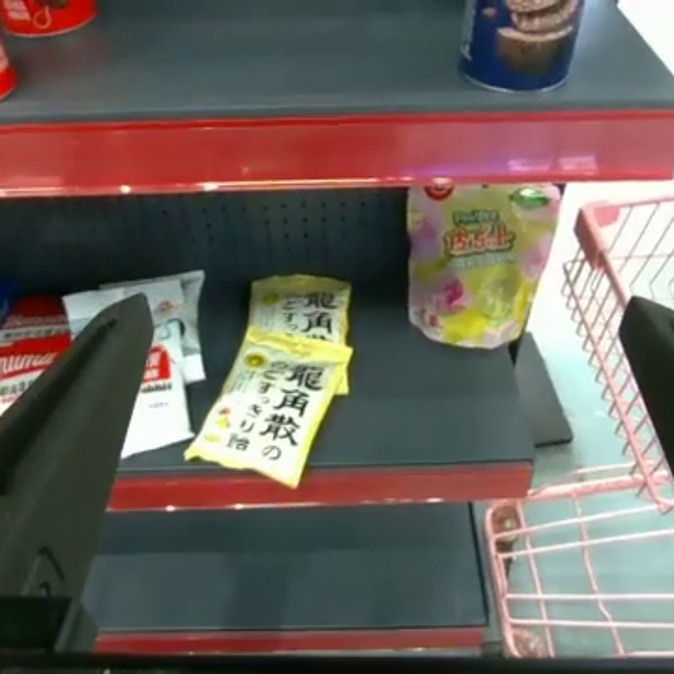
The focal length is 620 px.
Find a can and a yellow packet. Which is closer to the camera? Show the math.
Can: pixel (519, 30), depth ≈ 33.5 cm
Yellow packet: pixel (266, 414), depth ≈ 68.6 cm
Compare the depths: 33.5 < 68.6
Closer to the camera: can
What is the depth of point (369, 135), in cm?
35.6
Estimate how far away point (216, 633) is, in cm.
93.6
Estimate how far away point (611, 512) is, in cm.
113.9
